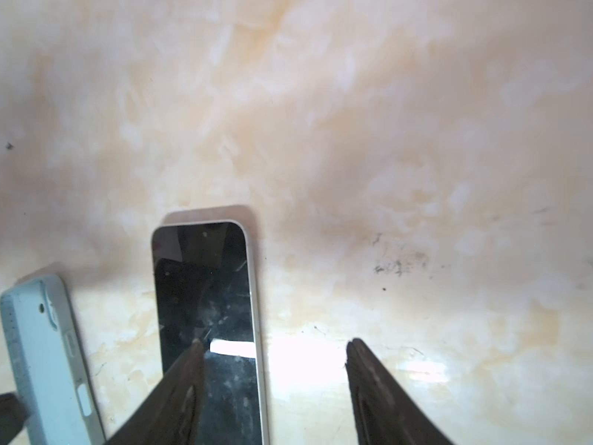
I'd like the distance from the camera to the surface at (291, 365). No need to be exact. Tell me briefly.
The surface at (291, 365) is at a depth of 152 millimeters.
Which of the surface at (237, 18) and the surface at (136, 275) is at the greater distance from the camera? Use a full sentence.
Comparing the surface at (136, 275) and the surface at (237, 18), the more distant object is the surface at (136, 275).
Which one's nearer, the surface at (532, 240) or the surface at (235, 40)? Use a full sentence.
For the surface at (532, 240) versus the surface at (235, 40), closer to the camera is the surface at (532, 240).
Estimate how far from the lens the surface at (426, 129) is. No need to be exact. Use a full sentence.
Looking through the camera, the surface at (426, 129) is about 131 millimeters away.
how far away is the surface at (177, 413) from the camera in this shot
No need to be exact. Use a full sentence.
The camera is separated from the surface at (177, 413) by 75 millimeters.
